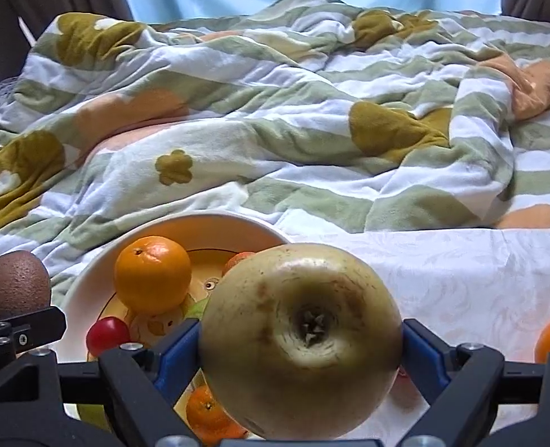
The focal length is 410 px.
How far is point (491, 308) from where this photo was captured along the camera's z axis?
0.257m

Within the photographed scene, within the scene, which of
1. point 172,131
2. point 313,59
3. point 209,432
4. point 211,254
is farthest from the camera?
point 313,59

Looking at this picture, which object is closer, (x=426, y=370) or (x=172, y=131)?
(x=426, y=370)

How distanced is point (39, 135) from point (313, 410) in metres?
0.881

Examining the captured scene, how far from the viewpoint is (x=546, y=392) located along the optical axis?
2.60 inches

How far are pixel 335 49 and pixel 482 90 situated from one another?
1.323ft

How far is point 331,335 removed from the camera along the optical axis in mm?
111

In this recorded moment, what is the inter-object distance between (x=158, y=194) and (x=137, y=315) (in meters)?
0.393

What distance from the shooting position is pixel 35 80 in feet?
2.850

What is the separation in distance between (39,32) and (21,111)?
642mm

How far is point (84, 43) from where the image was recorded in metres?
0.869

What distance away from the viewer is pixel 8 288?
7.42 inches

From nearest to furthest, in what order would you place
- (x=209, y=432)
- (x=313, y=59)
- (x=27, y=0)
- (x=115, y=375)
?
(x=115, y=375)
(x=209, y=432)
(x=313, y=59)
(x=27, y=0)

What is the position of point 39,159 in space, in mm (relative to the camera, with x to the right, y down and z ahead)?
(-503, -136, 790)

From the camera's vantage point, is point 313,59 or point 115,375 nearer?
point 115,375

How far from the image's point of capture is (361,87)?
80.4cm

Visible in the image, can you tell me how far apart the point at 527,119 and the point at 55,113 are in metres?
0.995

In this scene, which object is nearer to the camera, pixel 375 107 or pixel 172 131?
pixel 375 107

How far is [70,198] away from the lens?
29.40 inches

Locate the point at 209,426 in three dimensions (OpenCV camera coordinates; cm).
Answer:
(-3.7, 11.1, 21.0)

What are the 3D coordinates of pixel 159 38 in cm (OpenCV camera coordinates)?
(-26.6, -41.9, 86.4)

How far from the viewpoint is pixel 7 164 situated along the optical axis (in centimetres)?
77.6

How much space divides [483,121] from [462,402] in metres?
0.633
